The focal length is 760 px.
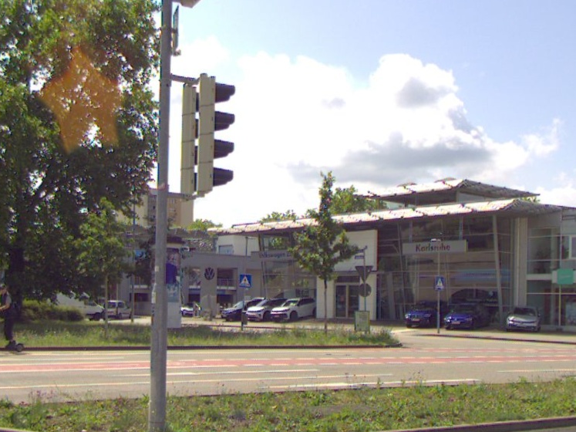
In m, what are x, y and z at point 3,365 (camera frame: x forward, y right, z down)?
(16.28, -6.42, 3.20)

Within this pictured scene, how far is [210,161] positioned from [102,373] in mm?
8675

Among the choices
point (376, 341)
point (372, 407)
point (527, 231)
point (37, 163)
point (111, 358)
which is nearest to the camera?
point (372, 407)

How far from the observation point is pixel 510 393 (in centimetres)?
1155

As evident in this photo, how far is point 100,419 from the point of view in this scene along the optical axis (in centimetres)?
826

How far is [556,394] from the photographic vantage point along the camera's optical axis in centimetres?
1173

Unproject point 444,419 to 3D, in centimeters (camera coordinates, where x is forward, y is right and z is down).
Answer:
(882, 178, 224)

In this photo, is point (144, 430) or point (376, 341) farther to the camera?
point (376, 341)

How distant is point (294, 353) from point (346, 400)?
12541 millimetres

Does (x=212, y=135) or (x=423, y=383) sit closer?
(x=212, y=135)

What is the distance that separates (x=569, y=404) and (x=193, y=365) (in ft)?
30.1

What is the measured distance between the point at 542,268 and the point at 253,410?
46388 millimetres

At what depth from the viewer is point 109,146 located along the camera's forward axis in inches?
1459

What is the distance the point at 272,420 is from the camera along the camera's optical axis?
852 cm

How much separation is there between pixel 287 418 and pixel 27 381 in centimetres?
627

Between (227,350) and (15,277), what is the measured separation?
19.3 m

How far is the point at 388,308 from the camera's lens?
183 feet

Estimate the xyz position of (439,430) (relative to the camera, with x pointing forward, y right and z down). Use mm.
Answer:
(8320, 1631, 2240)

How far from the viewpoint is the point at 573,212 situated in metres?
48.9

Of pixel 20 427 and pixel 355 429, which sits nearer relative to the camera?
pixel 20 427

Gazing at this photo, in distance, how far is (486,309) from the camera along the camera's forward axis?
51758mm

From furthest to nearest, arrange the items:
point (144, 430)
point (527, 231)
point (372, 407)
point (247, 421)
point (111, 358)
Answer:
point (527, 231)
point (111, 358)
point (372, 407)
point (247, 421)
point (144, 430)

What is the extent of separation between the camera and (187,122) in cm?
778
